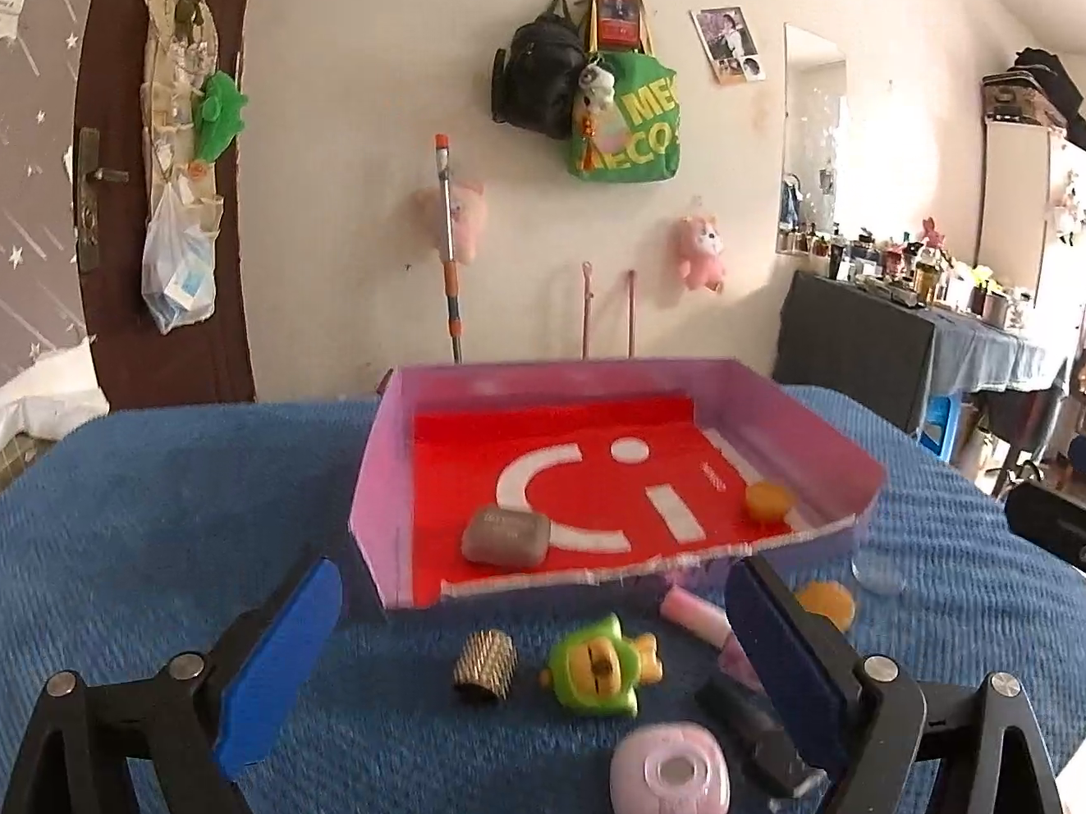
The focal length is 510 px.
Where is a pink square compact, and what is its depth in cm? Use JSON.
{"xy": [671, 791], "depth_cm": 14.3}
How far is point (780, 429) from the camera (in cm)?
38.9
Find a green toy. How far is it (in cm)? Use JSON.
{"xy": [597, 672], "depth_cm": 19.1}
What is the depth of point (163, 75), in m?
0.657
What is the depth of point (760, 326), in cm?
165.0
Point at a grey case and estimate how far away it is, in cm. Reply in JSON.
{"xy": [506, 537], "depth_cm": 28.7}
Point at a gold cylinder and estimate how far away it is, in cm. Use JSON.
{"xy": [486, 668], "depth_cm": 20.0}
